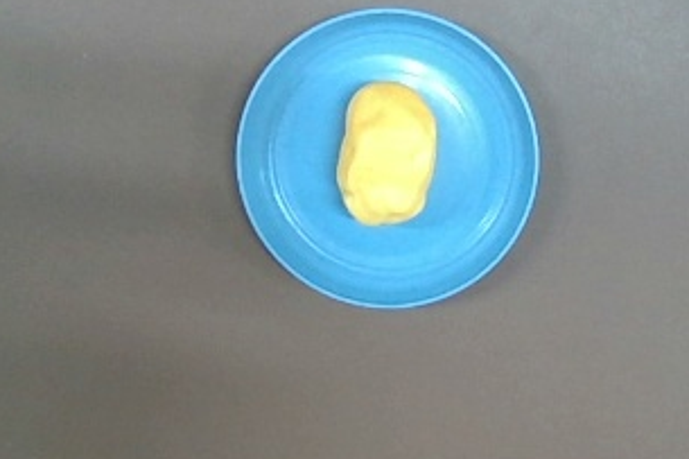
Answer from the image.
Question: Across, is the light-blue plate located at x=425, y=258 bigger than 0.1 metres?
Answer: Yep.

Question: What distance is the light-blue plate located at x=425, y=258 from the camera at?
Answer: Around 0.593 metres.

